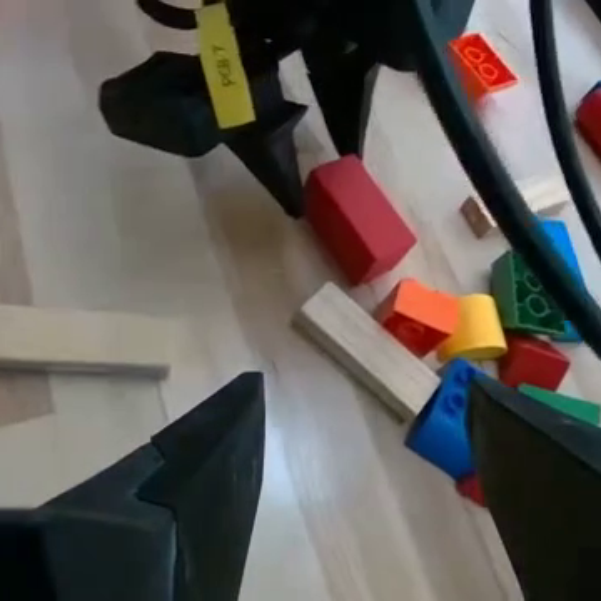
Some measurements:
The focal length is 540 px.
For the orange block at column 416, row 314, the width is 0.034 m.
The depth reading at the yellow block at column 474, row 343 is 0.276 m.
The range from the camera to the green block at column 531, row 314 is 0.292 m.
